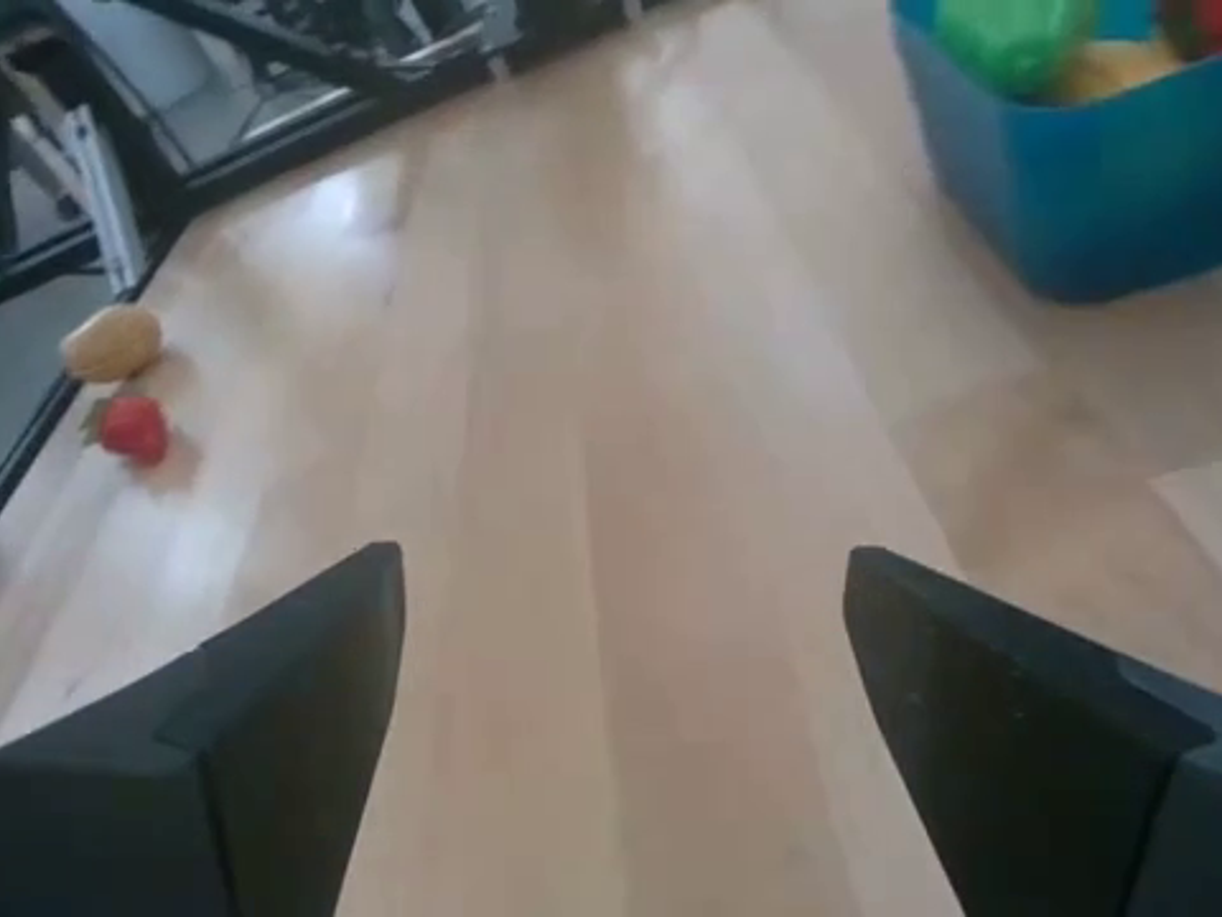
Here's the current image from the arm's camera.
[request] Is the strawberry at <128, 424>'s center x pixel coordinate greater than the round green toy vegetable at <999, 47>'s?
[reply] no
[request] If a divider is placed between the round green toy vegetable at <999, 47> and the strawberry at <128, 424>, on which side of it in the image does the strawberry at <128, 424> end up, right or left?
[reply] left
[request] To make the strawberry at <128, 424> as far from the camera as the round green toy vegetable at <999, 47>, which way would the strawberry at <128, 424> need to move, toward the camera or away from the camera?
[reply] toward the camera
